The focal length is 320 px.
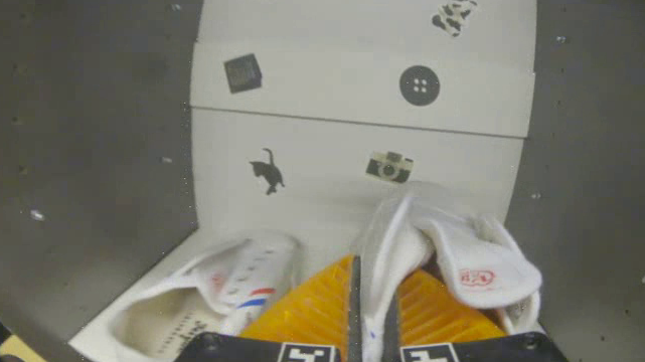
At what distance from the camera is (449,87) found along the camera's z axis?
0.273 m

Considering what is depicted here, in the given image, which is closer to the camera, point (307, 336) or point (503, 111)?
point (307, 336)

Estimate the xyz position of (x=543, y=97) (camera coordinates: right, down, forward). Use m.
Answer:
(0.203, -0.082, 0.238)

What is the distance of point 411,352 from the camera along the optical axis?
0.239 feet

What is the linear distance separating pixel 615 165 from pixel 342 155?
23.6 cm

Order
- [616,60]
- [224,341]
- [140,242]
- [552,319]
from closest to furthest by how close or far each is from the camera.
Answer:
[224,341], [616,60], [552,319], [140,242]

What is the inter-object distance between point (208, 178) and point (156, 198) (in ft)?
0.235

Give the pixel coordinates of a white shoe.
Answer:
(463,260)

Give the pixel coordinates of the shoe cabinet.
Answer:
(56,84)

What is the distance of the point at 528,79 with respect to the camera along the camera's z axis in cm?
25.5

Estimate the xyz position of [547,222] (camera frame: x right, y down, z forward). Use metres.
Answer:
(0.186, 0.050, 0.225)

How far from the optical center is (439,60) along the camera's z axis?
266 mm

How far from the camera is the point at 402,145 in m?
0.297

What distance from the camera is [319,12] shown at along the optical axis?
10.58 inches

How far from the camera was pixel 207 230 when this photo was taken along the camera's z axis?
36.8 centimetres

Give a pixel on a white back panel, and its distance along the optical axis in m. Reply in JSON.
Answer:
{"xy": [357, 14], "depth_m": 0.264}

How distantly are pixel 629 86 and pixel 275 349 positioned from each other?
239 mm

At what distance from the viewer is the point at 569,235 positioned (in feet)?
0.632

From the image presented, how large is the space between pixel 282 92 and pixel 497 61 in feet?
0.698

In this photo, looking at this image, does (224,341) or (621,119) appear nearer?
(224,341)
